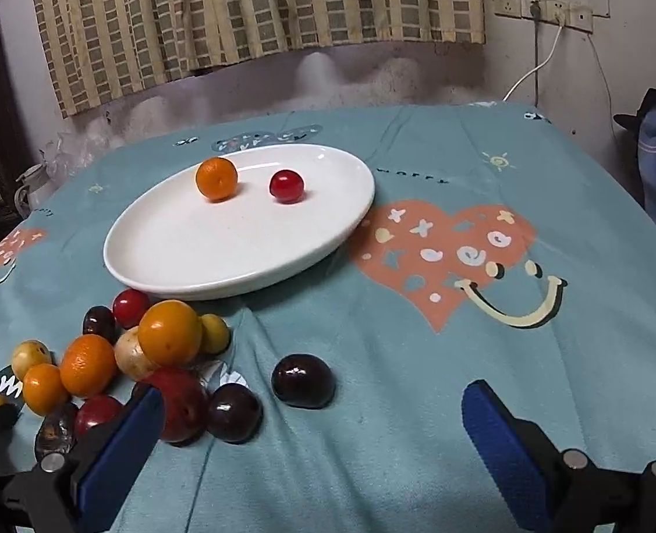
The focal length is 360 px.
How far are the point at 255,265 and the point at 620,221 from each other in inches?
13.54

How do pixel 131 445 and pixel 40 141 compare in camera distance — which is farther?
pixel 40 141

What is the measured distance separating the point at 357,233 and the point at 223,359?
149mm

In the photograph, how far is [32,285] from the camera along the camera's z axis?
12.25 inches

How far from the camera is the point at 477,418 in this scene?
0.308ft

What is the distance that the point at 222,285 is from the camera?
21.8cm

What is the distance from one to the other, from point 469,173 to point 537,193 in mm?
75

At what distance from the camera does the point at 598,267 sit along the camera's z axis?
21.4cm

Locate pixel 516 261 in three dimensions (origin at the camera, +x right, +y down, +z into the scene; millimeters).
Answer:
(135, -5, 231)

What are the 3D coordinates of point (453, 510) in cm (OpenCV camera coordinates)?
(5.7, 10.7, 12.5)

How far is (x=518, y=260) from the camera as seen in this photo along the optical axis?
0.23 metres

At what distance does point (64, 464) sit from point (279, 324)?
0.18 metres

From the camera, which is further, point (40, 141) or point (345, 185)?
point (40, 141)

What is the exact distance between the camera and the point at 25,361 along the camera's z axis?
19.2 centimetres

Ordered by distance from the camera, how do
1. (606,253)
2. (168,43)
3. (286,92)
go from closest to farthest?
1. (606,253)
2. (168,43)
3. (286,92)

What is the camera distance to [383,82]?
0.96 meters

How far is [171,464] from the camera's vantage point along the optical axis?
158 mm

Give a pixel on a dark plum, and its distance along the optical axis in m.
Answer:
(303,380), 0.173 m
